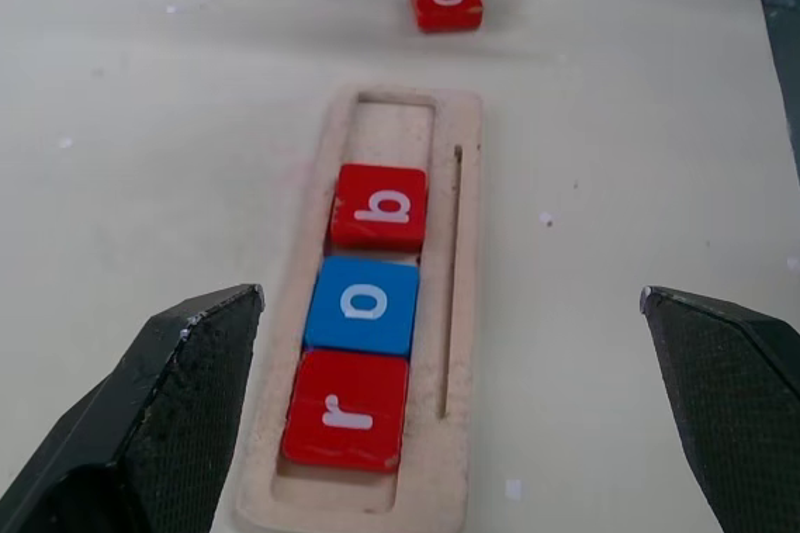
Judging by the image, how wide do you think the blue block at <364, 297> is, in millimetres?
Approximately 31 millimetres.

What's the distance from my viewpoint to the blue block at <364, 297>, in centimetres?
Approximately 16.8 centimetres.

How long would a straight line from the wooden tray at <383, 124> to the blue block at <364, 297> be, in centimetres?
Best guess: 7.9 centimetres.

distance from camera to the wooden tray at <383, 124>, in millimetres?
The depth is 215 millimetres.

